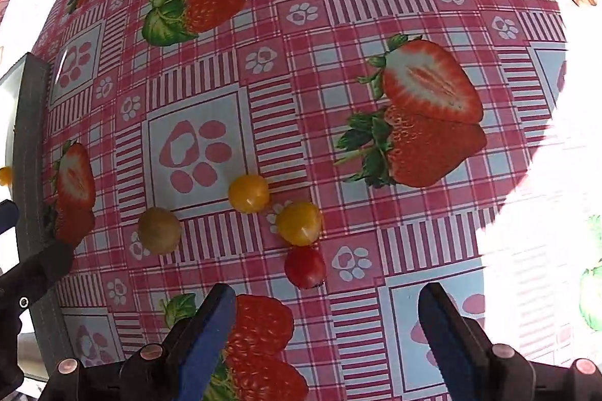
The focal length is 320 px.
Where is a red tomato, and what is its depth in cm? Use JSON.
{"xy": [304, 261], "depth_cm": 14.8}
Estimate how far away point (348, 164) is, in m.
0.162
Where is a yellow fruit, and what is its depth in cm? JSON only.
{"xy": [159, 226], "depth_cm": 14.9}
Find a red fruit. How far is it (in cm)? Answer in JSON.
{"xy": [426, 81], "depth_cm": 15.8}
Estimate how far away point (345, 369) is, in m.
0.155
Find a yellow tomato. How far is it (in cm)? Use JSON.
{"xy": [301, 220], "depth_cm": 14.6}
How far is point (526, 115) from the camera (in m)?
0.152
